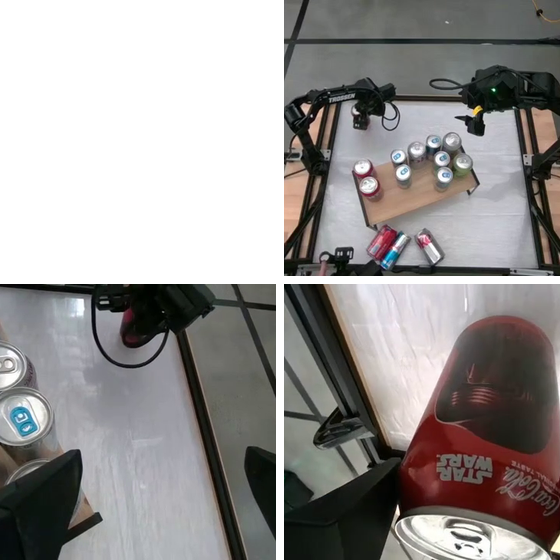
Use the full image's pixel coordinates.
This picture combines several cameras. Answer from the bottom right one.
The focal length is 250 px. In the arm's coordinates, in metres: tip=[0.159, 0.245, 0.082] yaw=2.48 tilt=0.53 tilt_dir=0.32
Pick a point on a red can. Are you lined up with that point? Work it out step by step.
Red can: pixel (491, 422)
Going straight down, the gripper lands at: (474, 467)
Offset right in the picture: about 0.005 m
Offset up in the picture: about 0.031 m
Picture right, in the arm's axes = (cos(yaw), sin(yaw)) = (cos(2.48), sin(2.48)) = (-0.789, 0.614)
Picture up, in the arm's axes = (-sin(yaw), cos(yaw)) = (-0.614, -0.789)
Move = offset right * picture right + offset up * picture up = 0.005 * (-0.789, 0.614) + 0.031 * (-0.614, -0.789) = (-0.023, -0.021) m
Goal = tip + move = (0.159, 0.245) + (-0.023, -0.021) = (0.136, 0.224) m
Distance to move = sqrt((-0.023)^2 + (-0.021)^2) = 0.031 m
Lined up (within 0.02 m)? 0.031 >= 0.02, so no
